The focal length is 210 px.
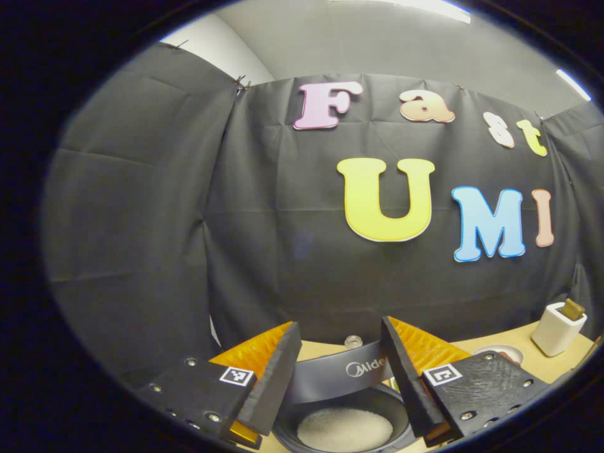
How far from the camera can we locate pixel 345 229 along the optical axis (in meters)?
0.662

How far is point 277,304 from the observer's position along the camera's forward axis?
0.702m

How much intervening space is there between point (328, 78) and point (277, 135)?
51.5 cm

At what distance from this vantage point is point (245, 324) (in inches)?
28.83

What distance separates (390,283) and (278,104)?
103.3cm

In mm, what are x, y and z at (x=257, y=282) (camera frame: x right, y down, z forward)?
(-176, 236, 724)

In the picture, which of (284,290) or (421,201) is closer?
(421,201)

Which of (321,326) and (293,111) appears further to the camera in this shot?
(293,111)

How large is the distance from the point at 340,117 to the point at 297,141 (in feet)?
0.740

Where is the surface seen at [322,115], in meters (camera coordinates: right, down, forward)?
(0.067, -0.557, 0.762)

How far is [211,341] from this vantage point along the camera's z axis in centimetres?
67.1

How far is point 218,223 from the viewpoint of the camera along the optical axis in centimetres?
78.0

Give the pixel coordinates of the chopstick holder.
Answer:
(557, 328)

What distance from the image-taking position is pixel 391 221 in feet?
2.027

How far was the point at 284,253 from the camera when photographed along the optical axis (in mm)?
709

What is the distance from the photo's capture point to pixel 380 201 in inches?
25.42

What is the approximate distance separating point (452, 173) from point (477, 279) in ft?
1.550
